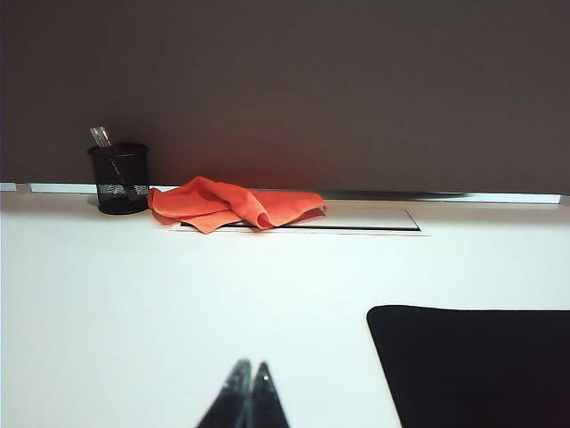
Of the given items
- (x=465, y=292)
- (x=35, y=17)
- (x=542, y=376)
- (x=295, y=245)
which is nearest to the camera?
(x=542, y=376)

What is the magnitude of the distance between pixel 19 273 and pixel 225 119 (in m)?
0.37

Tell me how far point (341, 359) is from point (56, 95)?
61.1 centimetres

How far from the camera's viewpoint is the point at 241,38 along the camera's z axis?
62.2 cm

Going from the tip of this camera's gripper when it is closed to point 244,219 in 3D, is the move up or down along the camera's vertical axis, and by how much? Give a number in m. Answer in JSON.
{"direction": "up", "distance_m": 0.031}

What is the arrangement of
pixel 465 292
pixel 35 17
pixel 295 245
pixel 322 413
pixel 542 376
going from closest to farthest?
pixel 322 413 → pixel 542 376 → pixel 465 292 → pixel 295 245 → pixel 35 17

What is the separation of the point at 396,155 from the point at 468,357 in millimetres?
410

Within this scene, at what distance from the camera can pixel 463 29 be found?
618 mm

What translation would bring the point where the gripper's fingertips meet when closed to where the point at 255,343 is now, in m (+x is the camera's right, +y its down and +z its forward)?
(-0.026, 0.082, 0.283)

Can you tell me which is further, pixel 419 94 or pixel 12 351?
pixel 419 94

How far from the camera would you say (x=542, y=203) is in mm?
755

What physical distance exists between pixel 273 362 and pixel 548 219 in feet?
1.86

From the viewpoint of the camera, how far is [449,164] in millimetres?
711

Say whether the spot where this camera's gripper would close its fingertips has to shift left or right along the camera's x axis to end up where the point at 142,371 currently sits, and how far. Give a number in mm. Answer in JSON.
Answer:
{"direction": "left", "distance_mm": 117}

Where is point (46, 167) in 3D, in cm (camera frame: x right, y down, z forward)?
(-43.1, -8.4, 71.2)

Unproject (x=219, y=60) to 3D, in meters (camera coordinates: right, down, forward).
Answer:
(-0.114, -0.242, 0.635)

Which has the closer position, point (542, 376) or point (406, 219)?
point (542, 376)

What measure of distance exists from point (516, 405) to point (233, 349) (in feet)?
0.77

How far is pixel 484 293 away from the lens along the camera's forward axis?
46.7 cm

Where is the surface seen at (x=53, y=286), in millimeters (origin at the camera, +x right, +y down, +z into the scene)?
(-268, 80, 457)

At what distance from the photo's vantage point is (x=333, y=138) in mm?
691

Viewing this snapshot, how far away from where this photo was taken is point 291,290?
463 millimetres

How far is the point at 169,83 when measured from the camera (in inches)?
25.60

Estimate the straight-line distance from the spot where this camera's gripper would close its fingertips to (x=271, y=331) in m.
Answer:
0.31

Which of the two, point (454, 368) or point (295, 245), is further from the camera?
point (295, 245)

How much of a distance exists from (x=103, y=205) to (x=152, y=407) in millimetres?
432

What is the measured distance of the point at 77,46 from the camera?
62.6 cm
